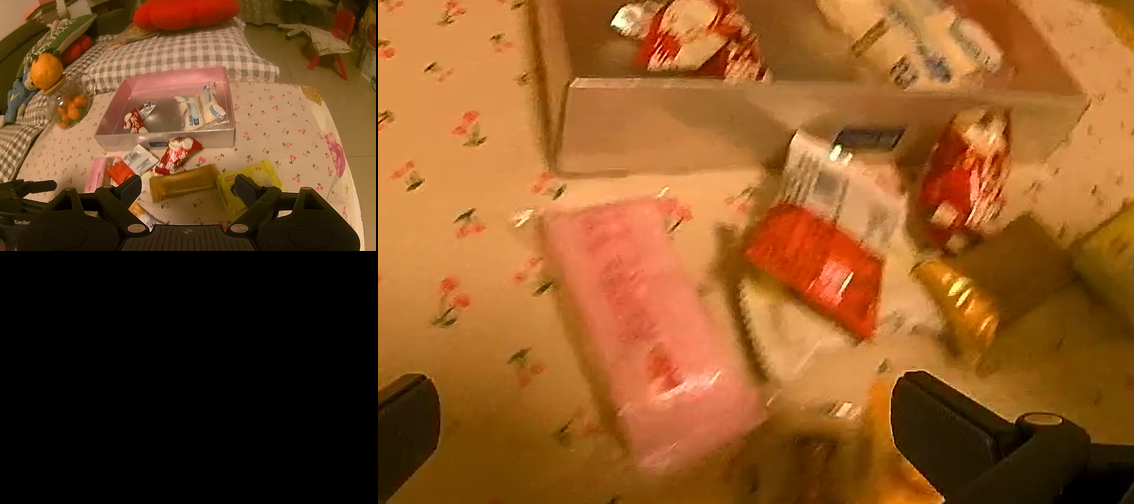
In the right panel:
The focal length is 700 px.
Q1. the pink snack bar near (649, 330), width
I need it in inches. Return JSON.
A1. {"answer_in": 1.5}

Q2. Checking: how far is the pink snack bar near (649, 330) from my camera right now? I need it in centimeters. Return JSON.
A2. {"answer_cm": 20.1}

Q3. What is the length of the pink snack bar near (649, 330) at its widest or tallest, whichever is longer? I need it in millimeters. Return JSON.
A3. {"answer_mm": 86}

